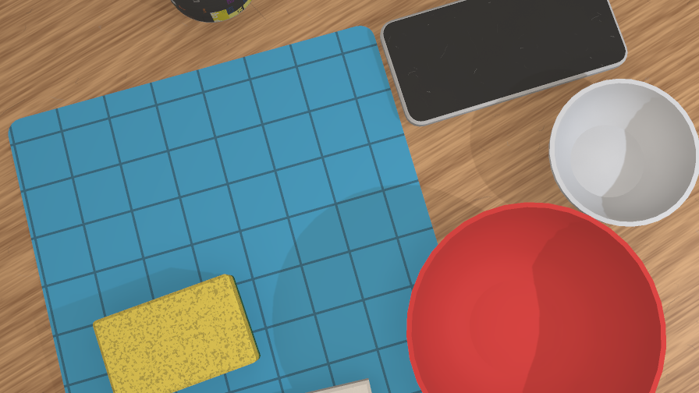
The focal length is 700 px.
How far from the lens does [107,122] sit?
0.483 metres

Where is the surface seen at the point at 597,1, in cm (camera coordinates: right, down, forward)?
(17.1, -13.5, 48.7)

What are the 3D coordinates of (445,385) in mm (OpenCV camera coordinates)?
(59, 116, 433)

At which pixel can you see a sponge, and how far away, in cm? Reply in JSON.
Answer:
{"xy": [177, 338], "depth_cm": 43.8}

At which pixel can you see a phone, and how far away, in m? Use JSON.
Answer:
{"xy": [495, 52], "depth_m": 0.482}

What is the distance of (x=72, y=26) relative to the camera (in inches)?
19.44

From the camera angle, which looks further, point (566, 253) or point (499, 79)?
point (499, 79)

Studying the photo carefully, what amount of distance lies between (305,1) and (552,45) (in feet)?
0.572

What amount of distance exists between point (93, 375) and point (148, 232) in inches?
3.89

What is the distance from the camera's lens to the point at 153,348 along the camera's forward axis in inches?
17.22

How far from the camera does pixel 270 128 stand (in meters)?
0.482

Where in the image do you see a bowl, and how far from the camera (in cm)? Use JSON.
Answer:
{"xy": [535, 308], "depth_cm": 46.1}

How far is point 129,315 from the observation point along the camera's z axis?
0.440 metres

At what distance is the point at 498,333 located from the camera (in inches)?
18.06

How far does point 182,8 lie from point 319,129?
0.406 feet

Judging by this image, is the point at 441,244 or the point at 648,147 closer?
the point at 441,244

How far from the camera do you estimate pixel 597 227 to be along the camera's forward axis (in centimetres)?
42.0

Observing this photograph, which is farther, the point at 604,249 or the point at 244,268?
the point at 244,268

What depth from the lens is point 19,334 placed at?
46.4 centimetres

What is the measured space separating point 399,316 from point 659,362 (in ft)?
0.519
